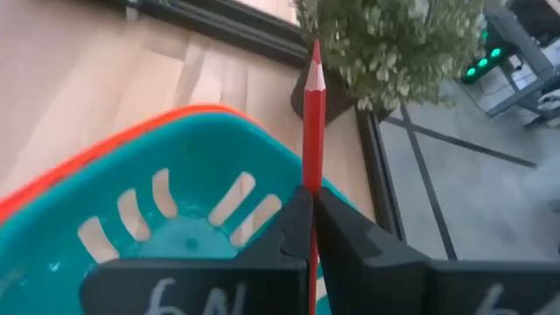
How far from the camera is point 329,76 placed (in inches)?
11.38

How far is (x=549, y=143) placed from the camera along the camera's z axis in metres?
3.047

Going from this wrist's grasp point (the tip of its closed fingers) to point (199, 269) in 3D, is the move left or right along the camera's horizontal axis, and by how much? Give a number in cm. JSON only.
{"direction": "left", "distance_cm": 2.0}

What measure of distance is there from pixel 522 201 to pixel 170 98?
113.12 inches

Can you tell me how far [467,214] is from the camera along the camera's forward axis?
6.112ft

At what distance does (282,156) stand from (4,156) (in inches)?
8.21

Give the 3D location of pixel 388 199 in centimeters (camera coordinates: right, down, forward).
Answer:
(12.9, 5.0, 33.2)

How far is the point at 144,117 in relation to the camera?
273 millimetres

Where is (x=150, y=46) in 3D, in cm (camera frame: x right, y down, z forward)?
(-14.9, -12.7, 32.4)

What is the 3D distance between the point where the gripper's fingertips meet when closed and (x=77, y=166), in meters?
0.119

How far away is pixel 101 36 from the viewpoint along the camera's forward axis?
0.994 ft

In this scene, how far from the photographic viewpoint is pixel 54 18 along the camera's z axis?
0.290 metres

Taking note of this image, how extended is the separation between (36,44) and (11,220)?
0.234m

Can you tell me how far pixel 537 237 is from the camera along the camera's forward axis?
6.749 ft

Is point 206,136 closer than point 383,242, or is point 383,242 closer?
point 383,242

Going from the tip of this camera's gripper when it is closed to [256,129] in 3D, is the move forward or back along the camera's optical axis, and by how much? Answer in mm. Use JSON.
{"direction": "forward", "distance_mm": 80}

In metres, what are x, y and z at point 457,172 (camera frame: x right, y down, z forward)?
(1.323, 0.121, 2.079)

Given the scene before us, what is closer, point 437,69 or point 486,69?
point 437,69

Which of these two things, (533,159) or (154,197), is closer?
(154,197)

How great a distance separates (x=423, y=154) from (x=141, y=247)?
215.2 cm

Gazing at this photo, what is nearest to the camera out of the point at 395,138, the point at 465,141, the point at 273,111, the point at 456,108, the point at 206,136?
the point at 206,136

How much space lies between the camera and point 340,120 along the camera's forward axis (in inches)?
15.48

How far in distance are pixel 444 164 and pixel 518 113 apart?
6.063 ft

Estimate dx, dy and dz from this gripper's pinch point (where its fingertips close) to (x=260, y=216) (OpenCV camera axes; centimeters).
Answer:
(-2.7, 3.5, 14.3)

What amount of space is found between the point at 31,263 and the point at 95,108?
16.6 centimetres

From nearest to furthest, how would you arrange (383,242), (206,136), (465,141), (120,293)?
(120,293)
(383,242)
(206,136)
(465,141)

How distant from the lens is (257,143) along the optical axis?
18.9 centimetres
